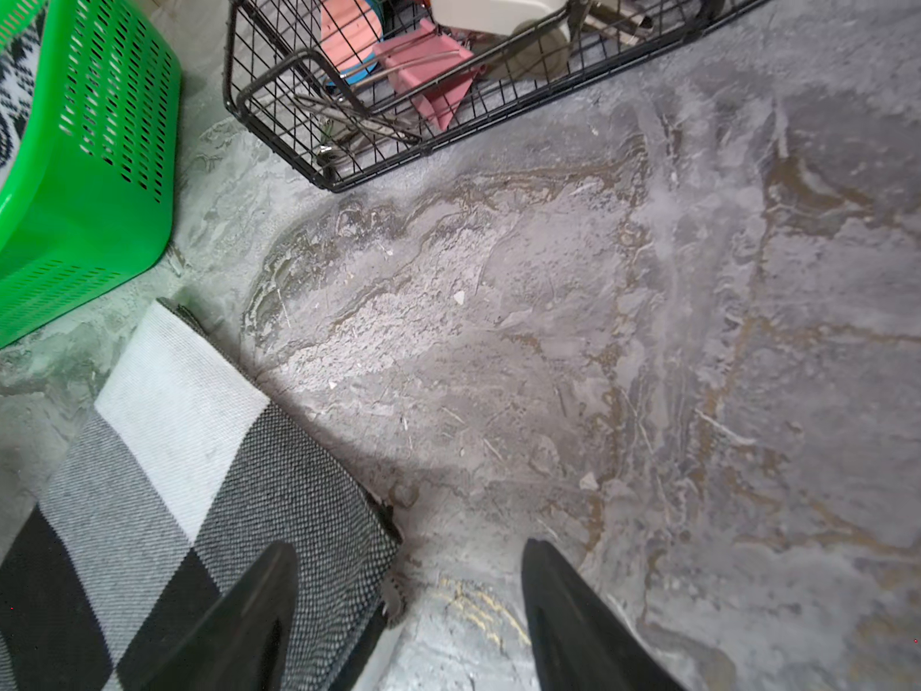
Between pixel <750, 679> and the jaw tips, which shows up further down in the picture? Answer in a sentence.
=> Pixel <750, 679> is further down in the picture.
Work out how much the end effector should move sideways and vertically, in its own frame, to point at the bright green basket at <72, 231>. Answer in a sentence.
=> The in-plane displacement from the gripper axis to the bright green basket at <72, 231> amounts to 211 millimeters left and 39 millimeters up.
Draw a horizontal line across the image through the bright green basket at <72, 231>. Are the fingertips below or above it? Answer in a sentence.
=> In the image, the fingertips are below the bright green basket at <72, 231>.
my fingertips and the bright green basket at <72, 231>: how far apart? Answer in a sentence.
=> Right now, the bright green basket at <72, 231> is 276 millimeters from the gripper tips.
